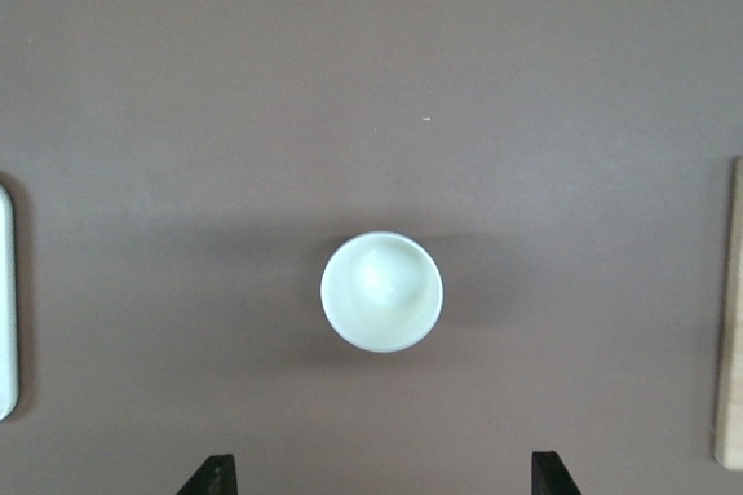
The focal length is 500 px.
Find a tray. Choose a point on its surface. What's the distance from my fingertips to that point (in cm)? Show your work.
Where the fingertips would meet: at (383, 460), depth ≈ 16.4 cm
Tray: at (5, 301), depth ≈ 41.8 cm
Ahead = object depth - fingertip depth = 41.8 - 16.4 = 25.4 cm
Right of the fingertips ≈ -33.6 cm
Down from the fingertips ≈ -4.0 cm
Total distance = √(ahead² + right² + down²) = √(25.4² + (-33.6)² + (-4.0)²) = 42.3 cm
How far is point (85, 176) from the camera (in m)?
0.406
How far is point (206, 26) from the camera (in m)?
0.383
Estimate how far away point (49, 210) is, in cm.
41.2
